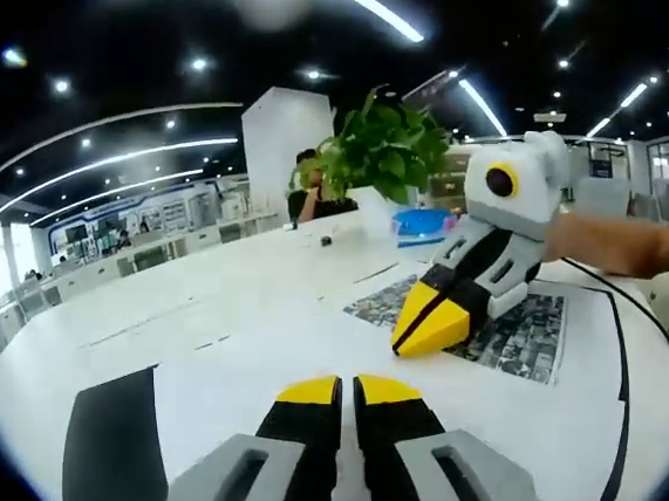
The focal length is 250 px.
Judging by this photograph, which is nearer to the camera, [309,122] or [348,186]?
[348,186]

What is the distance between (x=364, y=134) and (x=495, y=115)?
533.7 cm

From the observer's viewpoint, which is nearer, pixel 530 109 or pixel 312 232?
pixel 312 232

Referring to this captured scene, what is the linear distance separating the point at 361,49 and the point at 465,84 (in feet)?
6.01

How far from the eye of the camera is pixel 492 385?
0.354 feet

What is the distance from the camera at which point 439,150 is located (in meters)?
0.53

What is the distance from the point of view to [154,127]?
9.888 feet

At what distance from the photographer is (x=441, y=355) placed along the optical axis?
14.9cm

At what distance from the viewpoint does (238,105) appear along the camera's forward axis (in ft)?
11.10

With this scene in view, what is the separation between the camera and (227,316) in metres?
0.28

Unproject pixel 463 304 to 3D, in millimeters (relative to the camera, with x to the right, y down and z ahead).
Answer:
(80, 33, 136)

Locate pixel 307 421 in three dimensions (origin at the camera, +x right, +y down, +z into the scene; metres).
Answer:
(-0.009, 0.056, 0.067)

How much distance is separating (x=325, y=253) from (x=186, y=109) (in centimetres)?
411.3

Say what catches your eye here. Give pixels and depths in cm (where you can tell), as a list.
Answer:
- white table (135, 315): 30.9 cm
- photo page (521, 333): 14.0 cm
- potted green plant (381, 145): 45.0 cm
- white page (252, 338): 21.8 cm
- blue box (425, 221): 47.0 cm
- black cable (642, 304)

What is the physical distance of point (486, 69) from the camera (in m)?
2.53

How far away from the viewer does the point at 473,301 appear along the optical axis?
135 millimetres

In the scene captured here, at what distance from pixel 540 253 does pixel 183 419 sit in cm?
27.8
